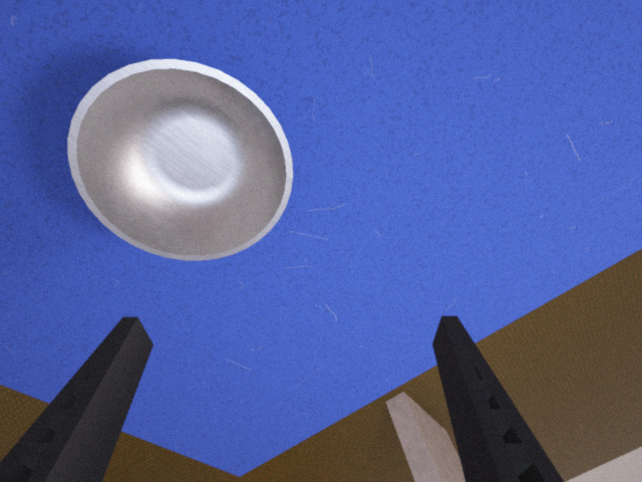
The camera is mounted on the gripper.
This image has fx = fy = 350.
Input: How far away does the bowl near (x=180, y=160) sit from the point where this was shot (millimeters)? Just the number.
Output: 172
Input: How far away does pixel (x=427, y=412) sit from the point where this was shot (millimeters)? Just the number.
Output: 2107
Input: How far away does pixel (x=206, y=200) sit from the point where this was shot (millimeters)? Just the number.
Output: 185
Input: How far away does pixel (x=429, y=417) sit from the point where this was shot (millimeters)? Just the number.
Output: 2102
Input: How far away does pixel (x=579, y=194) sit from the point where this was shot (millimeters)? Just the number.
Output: 238
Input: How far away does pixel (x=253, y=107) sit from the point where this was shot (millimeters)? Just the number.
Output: 148
